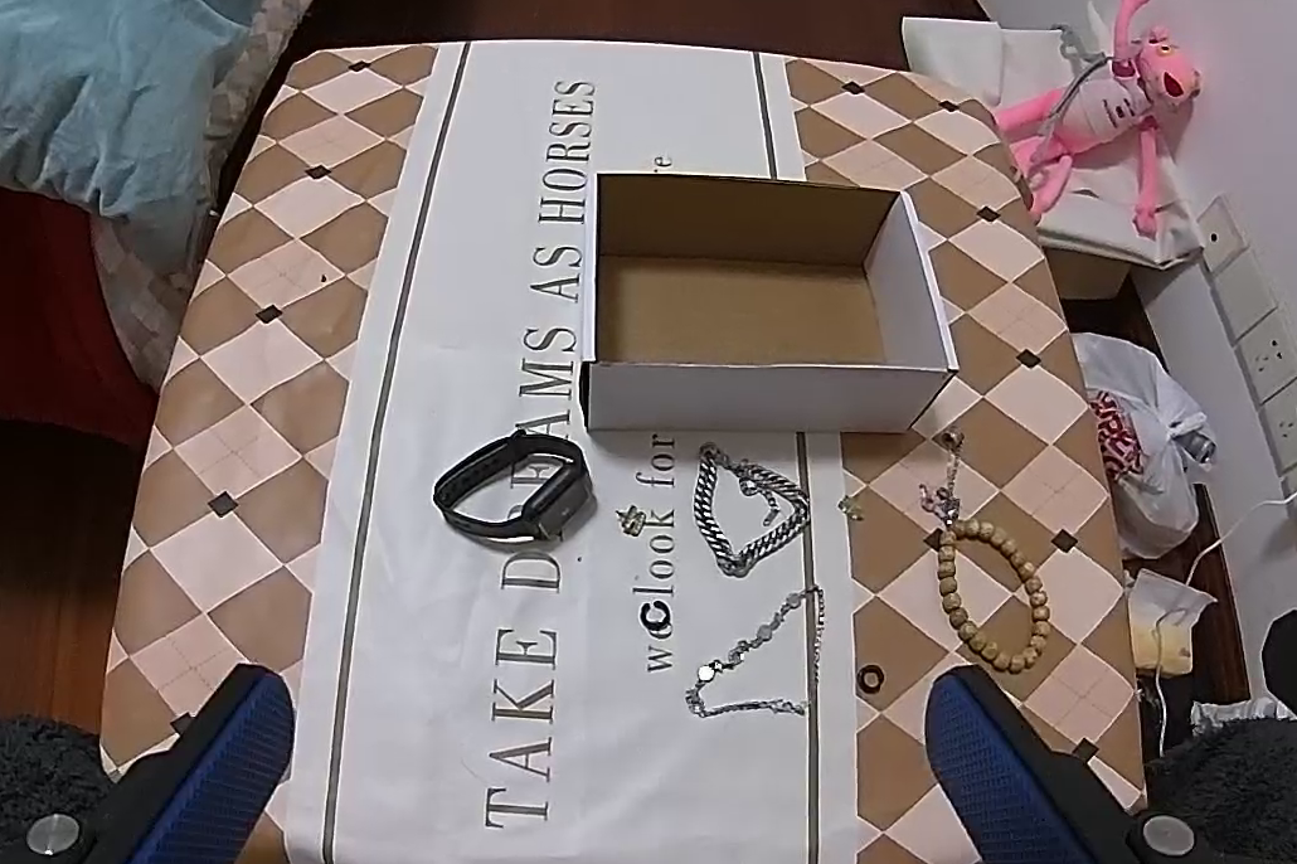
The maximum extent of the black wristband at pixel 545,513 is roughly 7.9 cm.
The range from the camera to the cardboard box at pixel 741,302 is 44.3 cm.
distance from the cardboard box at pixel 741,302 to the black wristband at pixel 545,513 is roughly 17.8 cm
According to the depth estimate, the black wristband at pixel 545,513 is 35.9 cm from the camera.
